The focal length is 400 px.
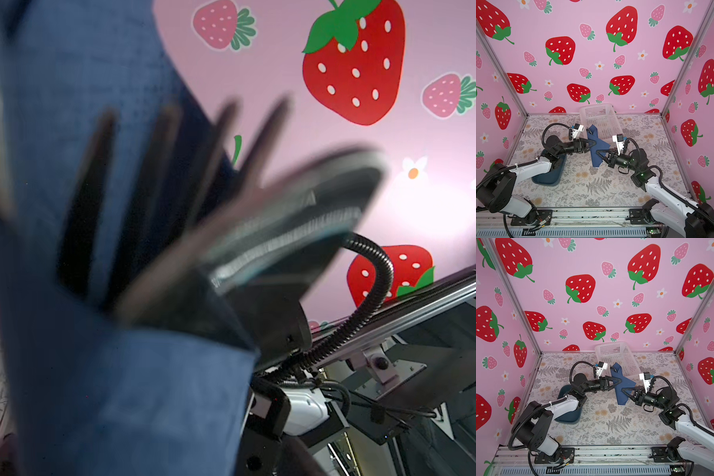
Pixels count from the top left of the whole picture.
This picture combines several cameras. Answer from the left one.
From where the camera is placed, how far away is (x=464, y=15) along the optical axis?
700 millimetres

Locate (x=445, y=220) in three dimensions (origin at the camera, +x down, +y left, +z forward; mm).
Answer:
(-30, -365, 826)

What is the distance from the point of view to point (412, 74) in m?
0.71

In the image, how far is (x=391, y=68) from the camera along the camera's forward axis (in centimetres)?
69.4

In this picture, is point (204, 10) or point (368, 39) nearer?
point (204, 10)

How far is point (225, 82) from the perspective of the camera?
62.6 centimetres

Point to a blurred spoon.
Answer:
(295,212)

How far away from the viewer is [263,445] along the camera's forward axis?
176 millimetres

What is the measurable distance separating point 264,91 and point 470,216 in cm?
45.7

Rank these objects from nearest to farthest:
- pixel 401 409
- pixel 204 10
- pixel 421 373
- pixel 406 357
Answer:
pixel 204 10, pixel 401 409, pixel 421 373, pixel 406 357

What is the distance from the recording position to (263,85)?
645 mm

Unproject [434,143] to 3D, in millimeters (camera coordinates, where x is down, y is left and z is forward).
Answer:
(-153, -321, 762)

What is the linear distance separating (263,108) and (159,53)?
0.62 m

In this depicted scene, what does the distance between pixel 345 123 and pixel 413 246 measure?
27.0 centimetres

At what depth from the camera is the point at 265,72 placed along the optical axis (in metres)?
0.64

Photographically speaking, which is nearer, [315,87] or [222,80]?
[222,80]

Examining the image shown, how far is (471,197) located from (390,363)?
0.32m

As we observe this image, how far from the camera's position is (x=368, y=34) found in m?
0.67
